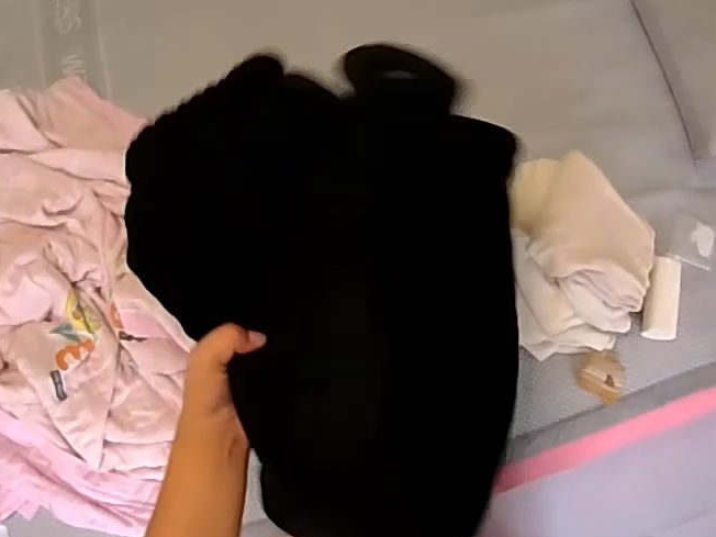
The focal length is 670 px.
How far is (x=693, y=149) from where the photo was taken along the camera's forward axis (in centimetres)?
104.3

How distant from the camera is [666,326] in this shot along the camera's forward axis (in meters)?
0.973

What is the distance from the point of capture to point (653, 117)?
1054 millimetres

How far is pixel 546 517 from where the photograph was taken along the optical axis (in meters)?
1.405

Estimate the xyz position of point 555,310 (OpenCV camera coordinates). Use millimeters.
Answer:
(267, 56, 884)

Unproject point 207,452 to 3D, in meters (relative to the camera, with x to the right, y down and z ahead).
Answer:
(-0.104, 0.126, 0.442)

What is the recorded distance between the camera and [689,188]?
3.391ft

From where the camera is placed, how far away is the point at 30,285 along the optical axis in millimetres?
909

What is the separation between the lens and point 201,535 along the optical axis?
424mm

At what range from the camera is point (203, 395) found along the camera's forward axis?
436 millimetres

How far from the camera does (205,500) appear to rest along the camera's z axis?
1.418ft
